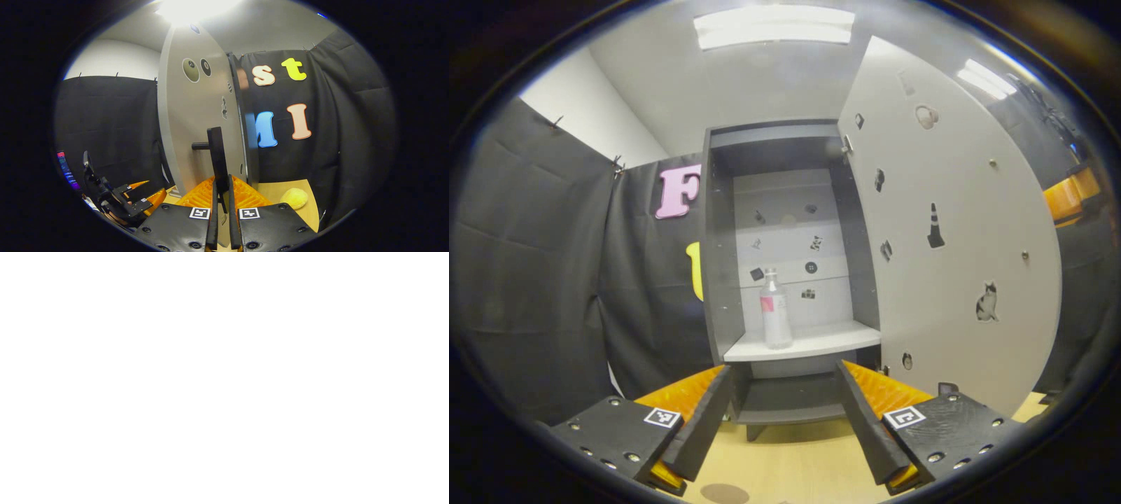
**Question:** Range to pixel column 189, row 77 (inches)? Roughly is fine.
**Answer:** Close to 6 inches.

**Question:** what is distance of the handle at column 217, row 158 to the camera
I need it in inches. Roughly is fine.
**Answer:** 4 inches from the camera.

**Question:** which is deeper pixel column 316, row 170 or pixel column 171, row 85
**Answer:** I think pixel column 316, row 170.

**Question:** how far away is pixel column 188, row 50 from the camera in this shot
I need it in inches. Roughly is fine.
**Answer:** 6 inches from the camera.

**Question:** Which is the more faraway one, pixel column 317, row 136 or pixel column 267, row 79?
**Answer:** The farther one is pixel column 267, row 79.

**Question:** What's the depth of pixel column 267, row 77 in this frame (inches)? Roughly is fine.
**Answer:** I'd estimate 33 inches.

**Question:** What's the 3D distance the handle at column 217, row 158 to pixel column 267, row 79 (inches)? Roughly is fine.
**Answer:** approx 37 inches

